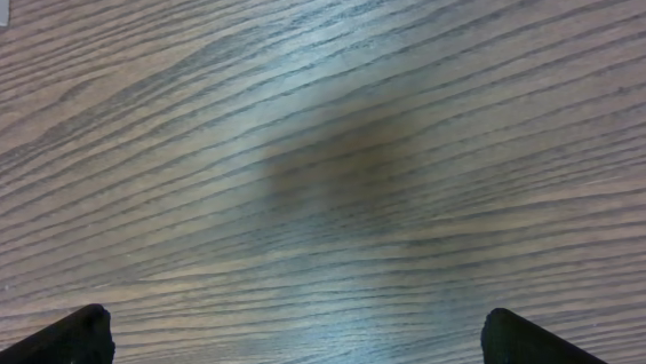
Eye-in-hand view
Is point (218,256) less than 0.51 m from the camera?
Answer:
yes
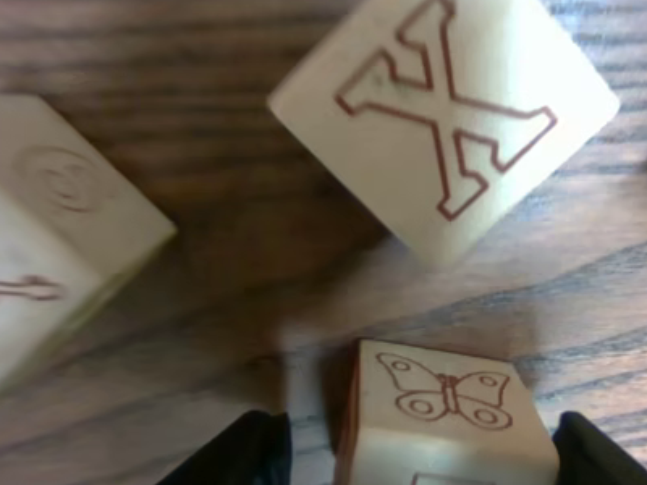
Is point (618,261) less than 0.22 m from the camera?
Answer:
yes
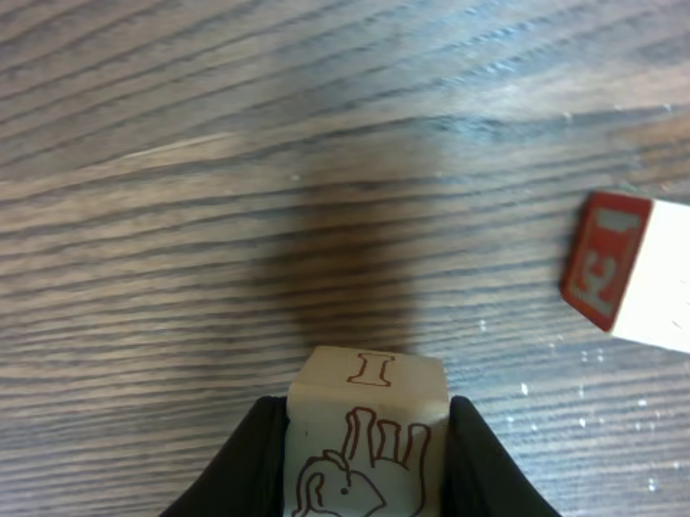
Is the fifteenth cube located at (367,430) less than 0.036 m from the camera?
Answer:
no
